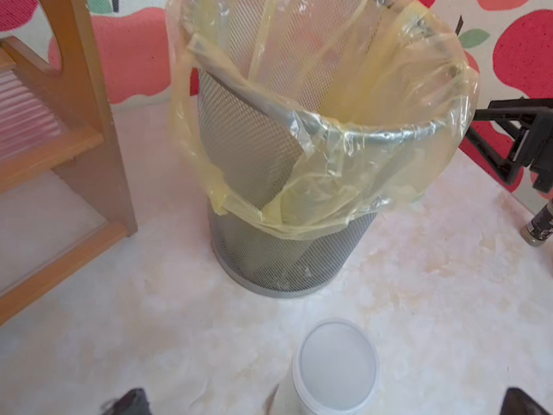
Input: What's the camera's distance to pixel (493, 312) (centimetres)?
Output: It's 46.4 centimetres away.
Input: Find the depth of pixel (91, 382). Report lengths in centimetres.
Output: The depth is 36.8 centimetres.
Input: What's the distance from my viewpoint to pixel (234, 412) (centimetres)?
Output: It's roughly 36.4 centimetres from the lens.
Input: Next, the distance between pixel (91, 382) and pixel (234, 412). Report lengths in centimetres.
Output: Around 13.5 centimetres, point to point.
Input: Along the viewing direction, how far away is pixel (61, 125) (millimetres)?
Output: That's 349 millimetres.
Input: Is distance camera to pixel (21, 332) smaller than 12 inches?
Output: No.
